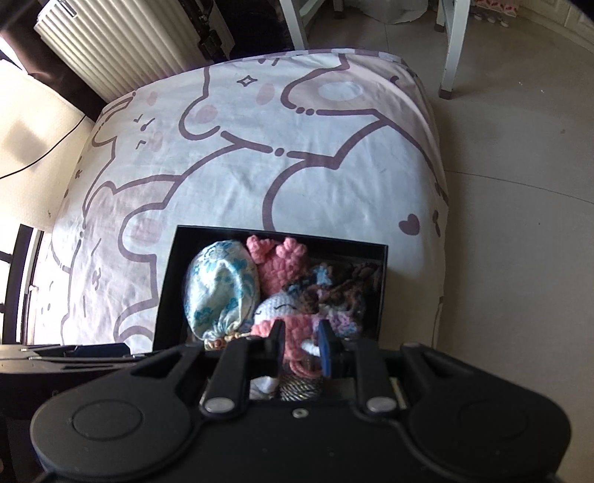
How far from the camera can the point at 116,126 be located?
45.4 centimetres

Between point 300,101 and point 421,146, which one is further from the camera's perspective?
point 300,101

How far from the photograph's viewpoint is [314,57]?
0.36m

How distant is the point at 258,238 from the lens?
24.1 centimetres

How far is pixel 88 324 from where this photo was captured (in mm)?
333

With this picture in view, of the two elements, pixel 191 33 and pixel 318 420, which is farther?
pixel 191 33

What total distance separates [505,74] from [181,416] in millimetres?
936

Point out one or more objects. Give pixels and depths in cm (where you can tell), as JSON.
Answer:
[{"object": "radiator", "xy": [111, 48]}, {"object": "box", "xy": [168, 275], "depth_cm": 24.5}]

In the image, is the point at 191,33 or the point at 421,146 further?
the point at 191,33

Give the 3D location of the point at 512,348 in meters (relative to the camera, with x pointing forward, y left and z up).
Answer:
(0.354, -0.361, -0.157)

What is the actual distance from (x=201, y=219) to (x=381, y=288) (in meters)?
0.23

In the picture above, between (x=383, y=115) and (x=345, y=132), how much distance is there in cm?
6.1

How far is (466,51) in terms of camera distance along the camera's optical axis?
53.6cm

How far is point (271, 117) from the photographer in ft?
1.15

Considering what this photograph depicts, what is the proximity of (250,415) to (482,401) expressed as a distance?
5.5cm

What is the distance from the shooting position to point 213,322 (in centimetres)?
23.9

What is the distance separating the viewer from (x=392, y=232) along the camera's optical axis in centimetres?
28.2

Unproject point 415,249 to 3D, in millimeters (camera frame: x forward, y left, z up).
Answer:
(278, -122, 9)
